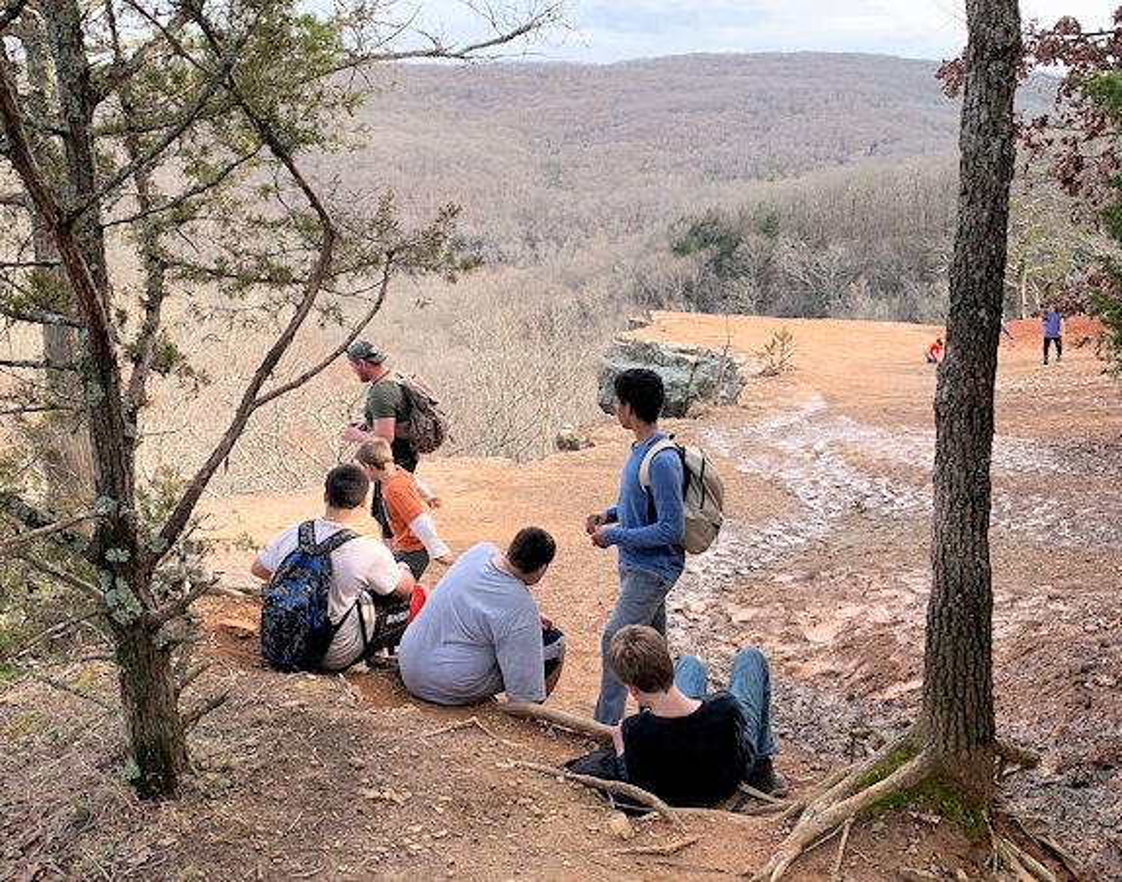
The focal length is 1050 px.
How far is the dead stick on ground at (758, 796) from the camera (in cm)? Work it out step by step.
Opposite edges: (739, 790), (785, 801)
Real span ≈ 19.7 cm
Apparent span = sqrt((785 - 739)^2 + (801 - 790)^2) = 47 px
Depth = focal length * real span / apparent span = 1050 * 19.7 / 47 = 440.1 cm
